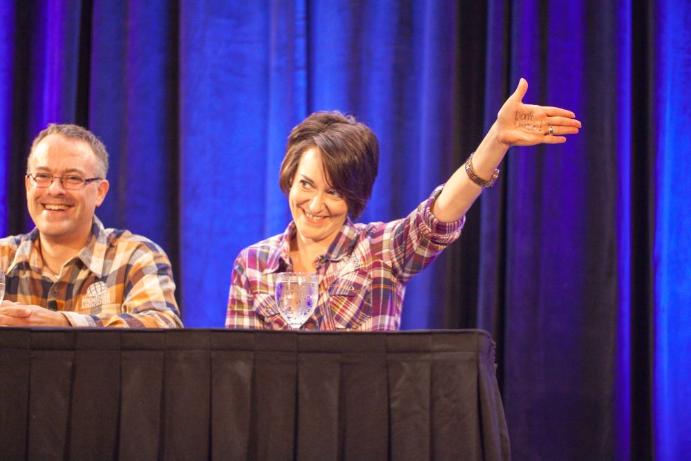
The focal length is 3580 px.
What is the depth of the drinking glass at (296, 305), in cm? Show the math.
Opposite edges: (296, 272), (296, 330)
Physical size ≈ 9.2 cm
Size in the image = 330 - 272 = 58 px
Distance = focal length × physical size / size in the image = 3580 × 9.2 / 58 = 567.9 cm
